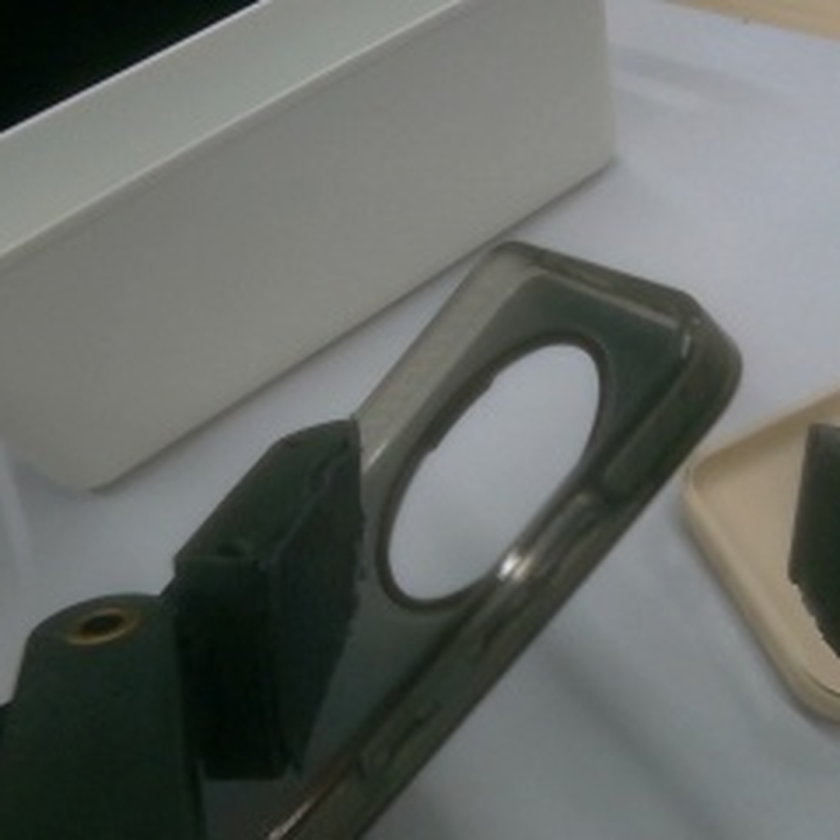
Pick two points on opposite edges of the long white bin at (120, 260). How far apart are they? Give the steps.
True size ≈ 13.1 cm
Edges: (161, 52), (313, 352)
Size in the image = √((313 - 161)² + (352 - 52)²) = 336 px
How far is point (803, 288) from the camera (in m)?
0.259
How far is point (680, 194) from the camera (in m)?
0.308
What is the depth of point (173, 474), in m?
0.276
